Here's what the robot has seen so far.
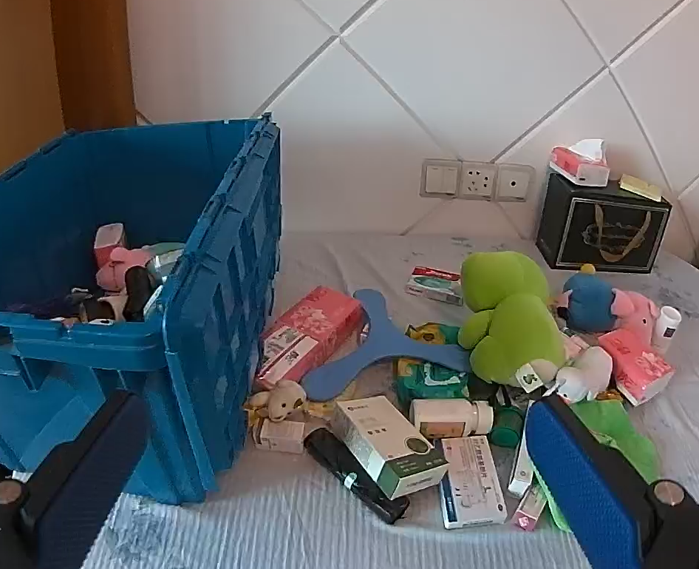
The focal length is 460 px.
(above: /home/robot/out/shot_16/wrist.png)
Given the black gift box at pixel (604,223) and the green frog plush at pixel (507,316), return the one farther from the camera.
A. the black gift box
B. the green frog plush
A
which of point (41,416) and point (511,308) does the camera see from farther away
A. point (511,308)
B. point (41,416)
A
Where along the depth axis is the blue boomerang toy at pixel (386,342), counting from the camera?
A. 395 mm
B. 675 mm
B
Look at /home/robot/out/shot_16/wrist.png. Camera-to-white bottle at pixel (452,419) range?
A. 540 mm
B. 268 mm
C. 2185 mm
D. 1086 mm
A
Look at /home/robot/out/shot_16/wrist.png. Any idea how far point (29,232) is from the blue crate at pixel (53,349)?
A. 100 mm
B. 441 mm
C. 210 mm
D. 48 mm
B
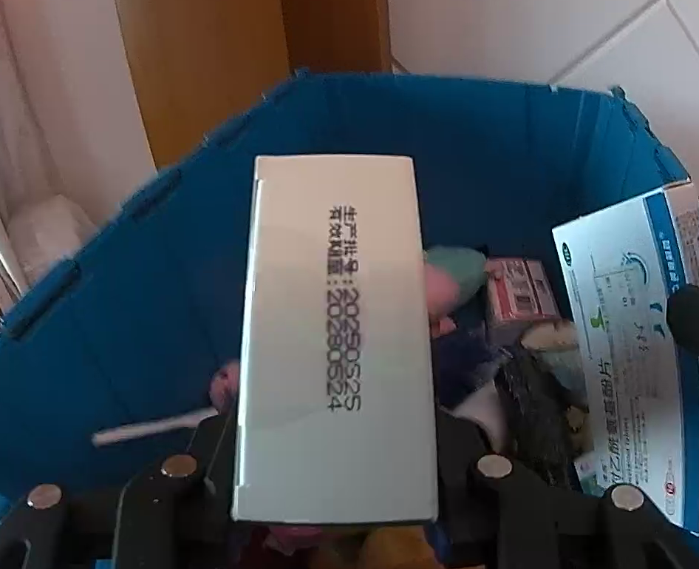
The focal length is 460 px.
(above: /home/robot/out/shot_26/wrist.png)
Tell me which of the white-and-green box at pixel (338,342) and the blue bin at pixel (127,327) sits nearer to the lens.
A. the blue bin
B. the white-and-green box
B
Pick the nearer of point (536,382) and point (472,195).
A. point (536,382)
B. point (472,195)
A
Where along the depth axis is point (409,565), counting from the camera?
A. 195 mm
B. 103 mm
A
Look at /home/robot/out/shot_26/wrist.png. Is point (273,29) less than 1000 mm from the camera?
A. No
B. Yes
B
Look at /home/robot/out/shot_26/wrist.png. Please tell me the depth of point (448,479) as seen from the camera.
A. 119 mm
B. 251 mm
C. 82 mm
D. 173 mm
C
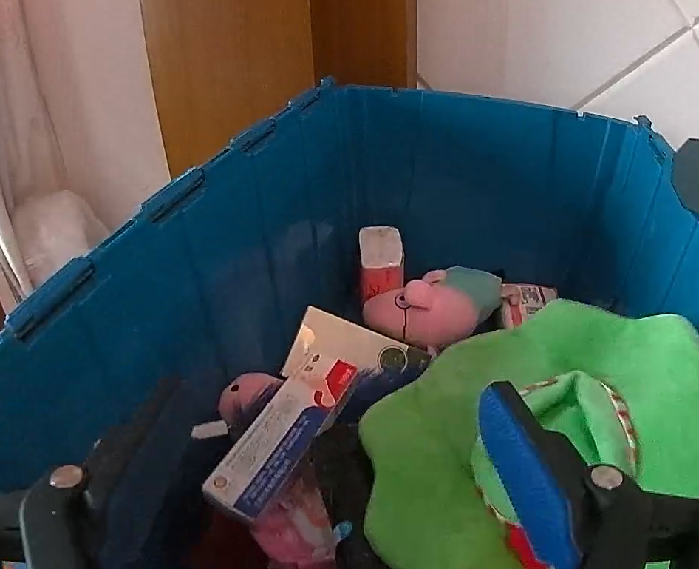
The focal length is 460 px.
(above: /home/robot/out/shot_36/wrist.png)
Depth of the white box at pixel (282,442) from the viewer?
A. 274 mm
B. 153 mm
A
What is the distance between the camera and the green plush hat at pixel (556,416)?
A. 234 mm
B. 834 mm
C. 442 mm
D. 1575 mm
A
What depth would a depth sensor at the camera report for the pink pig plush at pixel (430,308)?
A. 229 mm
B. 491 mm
B
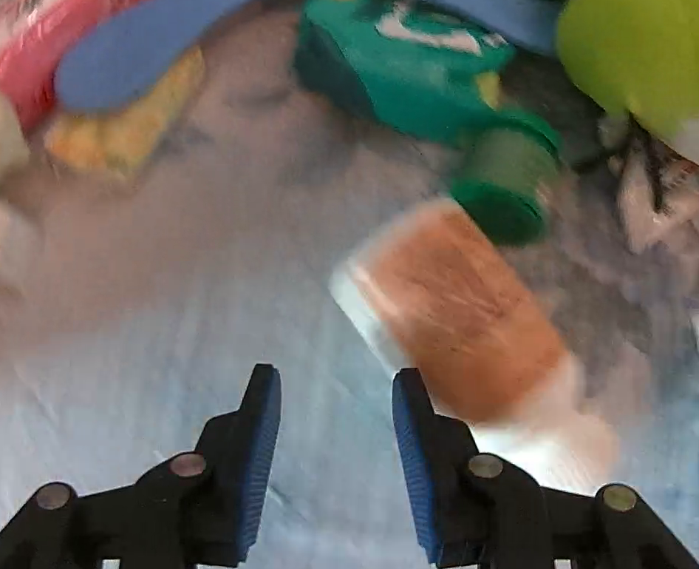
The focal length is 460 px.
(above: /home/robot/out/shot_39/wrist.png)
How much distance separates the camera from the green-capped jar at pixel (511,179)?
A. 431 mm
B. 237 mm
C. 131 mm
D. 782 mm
C
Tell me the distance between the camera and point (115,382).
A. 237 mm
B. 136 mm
B
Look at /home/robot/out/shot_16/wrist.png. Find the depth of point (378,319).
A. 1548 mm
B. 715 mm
B
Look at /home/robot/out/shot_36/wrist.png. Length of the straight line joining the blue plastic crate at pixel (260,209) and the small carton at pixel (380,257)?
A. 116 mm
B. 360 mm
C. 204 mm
C
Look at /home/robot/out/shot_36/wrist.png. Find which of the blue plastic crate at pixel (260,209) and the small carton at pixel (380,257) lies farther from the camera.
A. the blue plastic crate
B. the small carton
B
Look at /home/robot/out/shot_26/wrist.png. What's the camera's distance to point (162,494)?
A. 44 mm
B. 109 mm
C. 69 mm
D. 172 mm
C
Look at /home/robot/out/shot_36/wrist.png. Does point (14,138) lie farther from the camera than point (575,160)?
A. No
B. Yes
B
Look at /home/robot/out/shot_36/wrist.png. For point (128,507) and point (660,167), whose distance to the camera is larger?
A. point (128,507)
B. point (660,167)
B
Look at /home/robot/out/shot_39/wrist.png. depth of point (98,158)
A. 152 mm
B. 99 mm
A
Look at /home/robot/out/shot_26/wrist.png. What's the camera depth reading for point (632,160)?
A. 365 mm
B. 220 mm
A
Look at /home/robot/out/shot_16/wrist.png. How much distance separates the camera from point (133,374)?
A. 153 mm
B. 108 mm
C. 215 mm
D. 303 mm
D
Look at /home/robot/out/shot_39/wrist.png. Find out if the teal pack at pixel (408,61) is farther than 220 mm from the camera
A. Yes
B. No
B
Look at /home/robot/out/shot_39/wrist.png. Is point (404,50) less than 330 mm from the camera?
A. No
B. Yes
B
